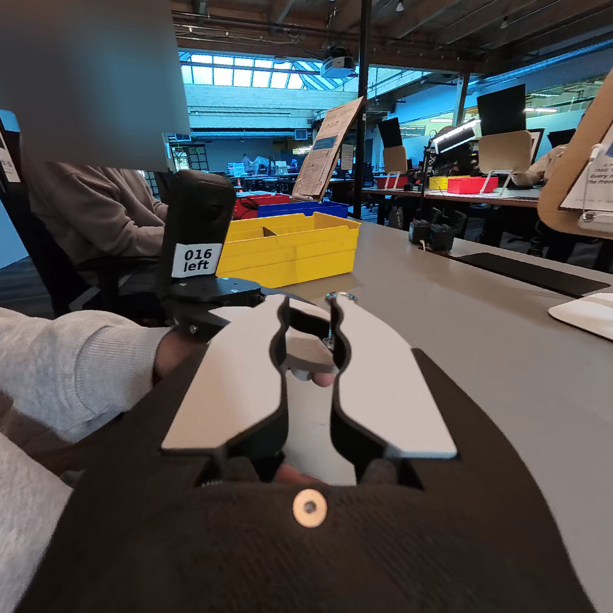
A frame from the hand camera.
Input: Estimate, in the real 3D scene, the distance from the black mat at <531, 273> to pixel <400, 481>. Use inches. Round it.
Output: 26 in
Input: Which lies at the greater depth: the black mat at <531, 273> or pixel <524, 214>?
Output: pixel <524, 214>
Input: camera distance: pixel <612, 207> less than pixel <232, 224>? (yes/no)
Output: yes
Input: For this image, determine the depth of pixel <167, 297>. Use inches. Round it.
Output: 8 in
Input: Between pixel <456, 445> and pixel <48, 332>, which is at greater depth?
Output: pixel <48, 332>
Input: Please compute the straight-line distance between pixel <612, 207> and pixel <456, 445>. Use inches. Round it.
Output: 17 in
